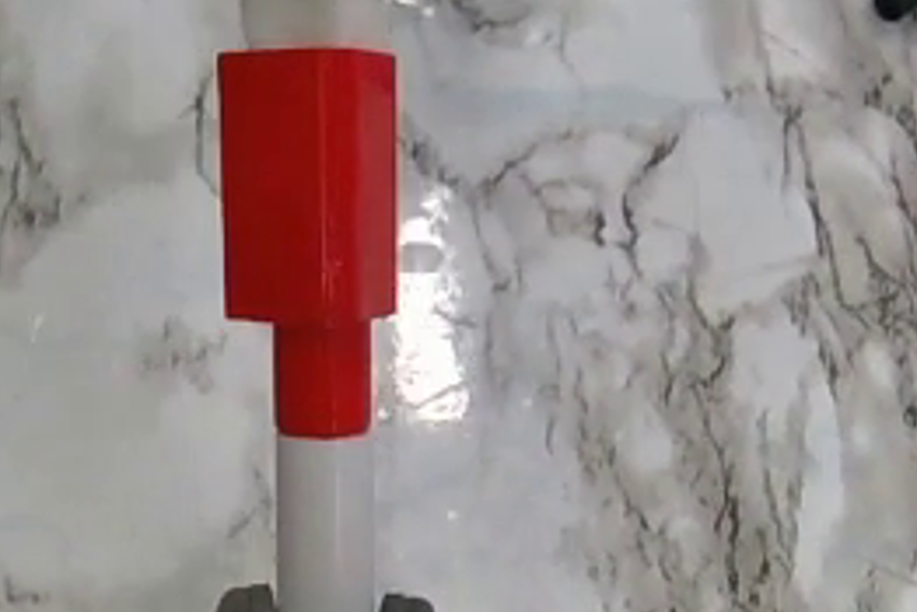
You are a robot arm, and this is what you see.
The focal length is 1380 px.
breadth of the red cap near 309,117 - 1.5 centimetres
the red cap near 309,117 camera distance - 11.4 centimetres
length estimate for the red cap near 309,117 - 3.3 centimetres
